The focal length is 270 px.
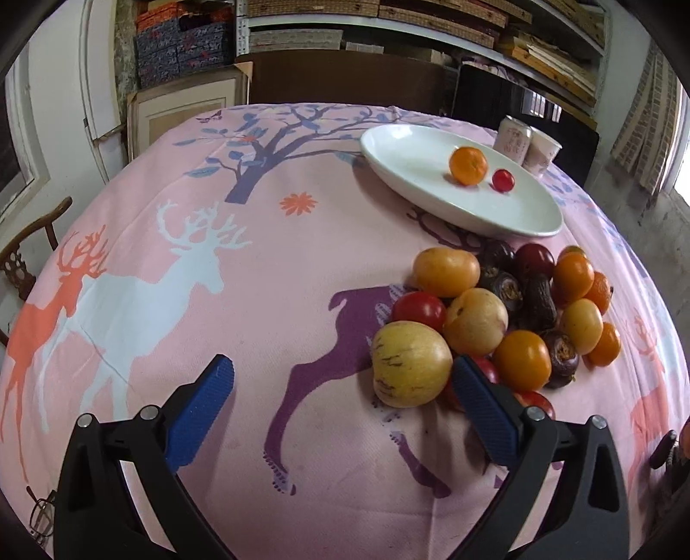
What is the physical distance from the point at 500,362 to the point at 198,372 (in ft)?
0.533

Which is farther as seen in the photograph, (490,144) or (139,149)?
(139,149)

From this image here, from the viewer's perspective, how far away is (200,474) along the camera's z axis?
0.293 ft

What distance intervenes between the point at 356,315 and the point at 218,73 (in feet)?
3.974

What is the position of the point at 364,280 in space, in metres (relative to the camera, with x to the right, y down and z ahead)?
(0.016, -0.002, 0.177)

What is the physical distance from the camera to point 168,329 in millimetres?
135

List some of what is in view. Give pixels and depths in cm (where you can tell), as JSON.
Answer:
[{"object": "can", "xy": [513, 138], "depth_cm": 33.8}, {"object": "white plate", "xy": [410, 151], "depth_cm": 31.4}, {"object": "small red fruit", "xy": [503, 180], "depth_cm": 27.0}, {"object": "wooden chair", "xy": [23, 281]}, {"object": "large yellow speckled fruit", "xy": [410, 366], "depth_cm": 10.4}, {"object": "paper cup", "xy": [544, 149], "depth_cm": 33.1}]

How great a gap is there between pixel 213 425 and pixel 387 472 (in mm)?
88

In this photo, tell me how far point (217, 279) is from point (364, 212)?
0.133 m

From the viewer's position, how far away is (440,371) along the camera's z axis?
0.348 feet

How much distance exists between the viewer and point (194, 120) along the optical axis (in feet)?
1.364

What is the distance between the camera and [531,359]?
110mm

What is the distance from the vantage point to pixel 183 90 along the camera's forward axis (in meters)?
0.768

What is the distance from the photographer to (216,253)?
0.596 ft

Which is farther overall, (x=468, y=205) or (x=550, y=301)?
(x=468, y=205)

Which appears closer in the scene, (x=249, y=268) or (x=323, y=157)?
(x=249, y=268)

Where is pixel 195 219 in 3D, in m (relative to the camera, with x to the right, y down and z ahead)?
(-0.128, -0.056, 0.204)

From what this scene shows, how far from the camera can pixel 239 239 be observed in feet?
0.635
